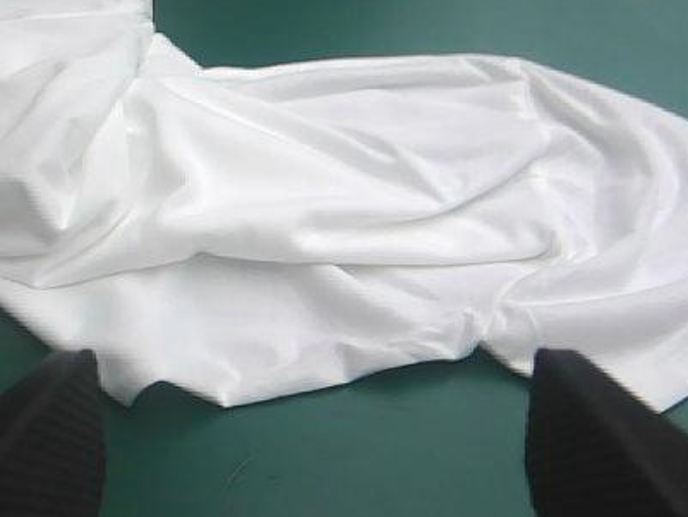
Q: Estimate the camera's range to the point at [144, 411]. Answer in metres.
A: 0.334 m.
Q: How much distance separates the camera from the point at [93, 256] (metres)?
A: 0.369 m.
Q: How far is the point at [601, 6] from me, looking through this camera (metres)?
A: 0.533 m.
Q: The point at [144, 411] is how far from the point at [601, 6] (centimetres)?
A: 38.0 cm.
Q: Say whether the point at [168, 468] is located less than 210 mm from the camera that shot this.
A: Nope.
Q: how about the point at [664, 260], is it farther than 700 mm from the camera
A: Nope.
